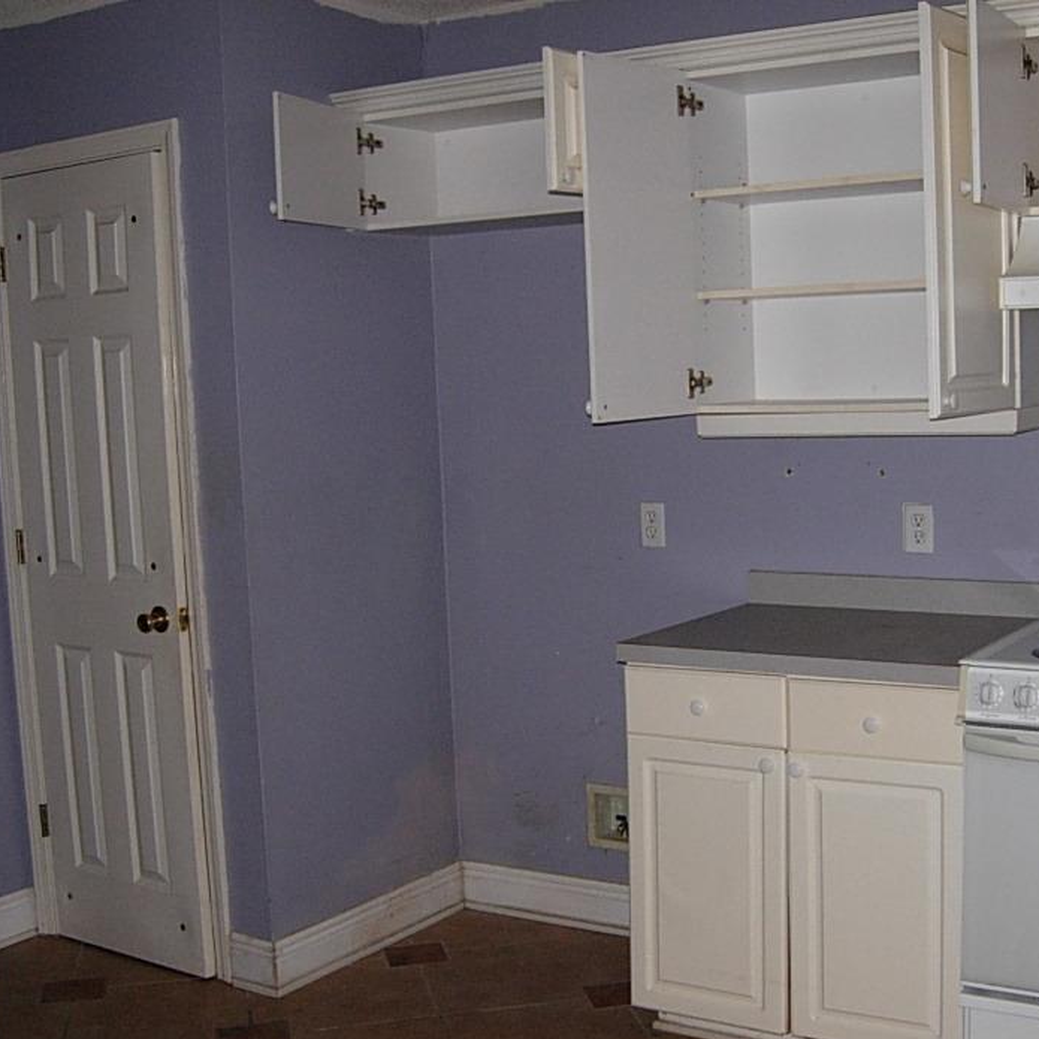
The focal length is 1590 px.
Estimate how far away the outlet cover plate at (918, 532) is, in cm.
375.2
